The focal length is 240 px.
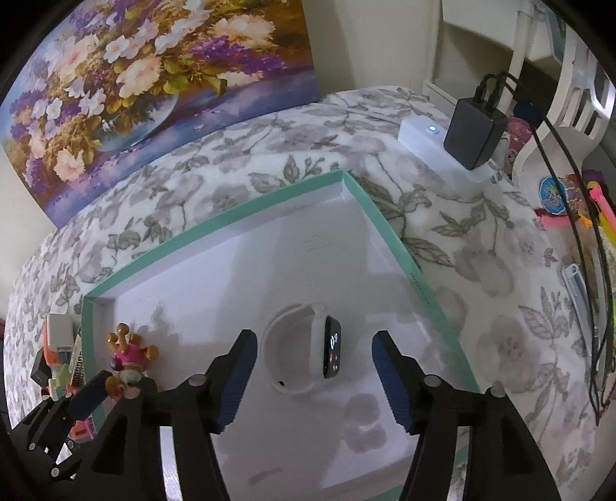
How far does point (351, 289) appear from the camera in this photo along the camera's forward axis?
17.2 centimetres

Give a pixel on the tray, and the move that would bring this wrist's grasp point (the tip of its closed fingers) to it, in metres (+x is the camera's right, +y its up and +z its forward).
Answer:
(231, 216), offset (-0.067, 0.082, 0.054)

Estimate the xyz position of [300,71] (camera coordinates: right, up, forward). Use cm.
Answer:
(-1.6, 28.9, 25.1)

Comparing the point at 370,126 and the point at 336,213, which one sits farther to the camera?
the point at 370,126

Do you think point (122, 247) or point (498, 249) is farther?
point (122, 247)

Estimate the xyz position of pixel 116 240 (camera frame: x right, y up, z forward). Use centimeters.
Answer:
(-25.1, 4.0, 22.6)

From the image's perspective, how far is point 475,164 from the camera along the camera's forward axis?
6.72 inches

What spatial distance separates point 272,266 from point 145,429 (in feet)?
0.485

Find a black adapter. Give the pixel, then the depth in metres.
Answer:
[474, 135], 0.149 metres

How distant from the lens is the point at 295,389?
0.130 m

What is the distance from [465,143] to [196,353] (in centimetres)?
29.7

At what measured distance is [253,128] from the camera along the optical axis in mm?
281

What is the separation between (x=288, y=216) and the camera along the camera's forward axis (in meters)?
0.203

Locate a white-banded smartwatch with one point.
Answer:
(308, 347)

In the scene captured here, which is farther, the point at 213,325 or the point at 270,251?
the point at 270,251

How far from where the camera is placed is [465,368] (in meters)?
0.116

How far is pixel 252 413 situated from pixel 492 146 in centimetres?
30.7

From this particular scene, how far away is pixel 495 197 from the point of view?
0.659ft

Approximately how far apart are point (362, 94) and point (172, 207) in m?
0.337

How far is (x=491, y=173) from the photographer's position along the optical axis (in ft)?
0.602
